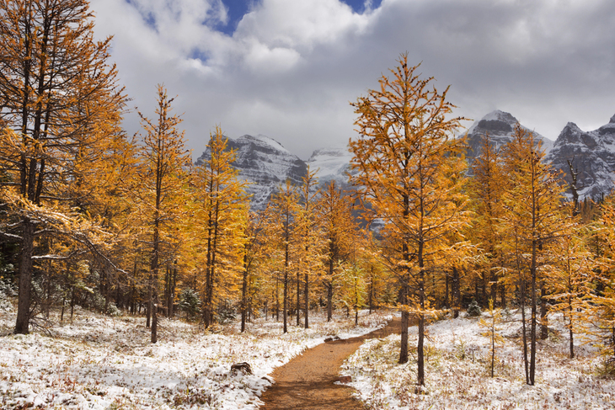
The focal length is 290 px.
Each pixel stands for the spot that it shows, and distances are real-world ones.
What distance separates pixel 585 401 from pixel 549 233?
227 inches

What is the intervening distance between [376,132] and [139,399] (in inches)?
425

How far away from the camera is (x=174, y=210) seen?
14172 mm

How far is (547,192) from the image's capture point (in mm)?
12836

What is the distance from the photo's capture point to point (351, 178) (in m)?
11.3

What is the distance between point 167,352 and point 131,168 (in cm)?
1160

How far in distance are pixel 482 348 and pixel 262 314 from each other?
55242mm

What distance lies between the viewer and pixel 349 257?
3347cm

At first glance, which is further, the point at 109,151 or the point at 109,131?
the point at 109,151

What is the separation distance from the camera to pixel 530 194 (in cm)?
1266

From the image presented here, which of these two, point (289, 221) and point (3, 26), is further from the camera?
point (289, 221)

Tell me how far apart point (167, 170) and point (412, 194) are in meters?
11.7

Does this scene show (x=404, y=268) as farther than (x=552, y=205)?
No

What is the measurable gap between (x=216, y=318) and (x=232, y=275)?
1183 cm

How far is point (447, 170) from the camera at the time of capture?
10125mm

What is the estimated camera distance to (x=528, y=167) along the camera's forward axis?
539 inches

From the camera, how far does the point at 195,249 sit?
1841 centimetres

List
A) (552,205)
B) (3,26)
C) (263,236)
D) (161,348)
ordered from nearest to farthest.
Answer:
1. (3,26)
2. (161,348)
3. (552,205)
4. (263,236)

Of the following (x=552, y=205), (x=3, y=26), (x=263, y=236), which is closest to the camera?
(x=3, y=26)

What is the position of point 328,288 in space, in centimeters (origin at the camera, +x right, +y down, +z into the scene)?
(205, 828, 2866)

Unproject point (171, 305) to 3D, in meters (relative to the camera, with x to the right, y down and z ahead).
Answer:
(-12.45, 9.17, 26.41)

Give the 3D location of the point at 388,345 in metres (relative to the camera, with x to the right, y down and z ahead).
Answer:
(4.48, 7.75, 15.91)

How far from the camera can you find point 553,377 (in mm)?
11750
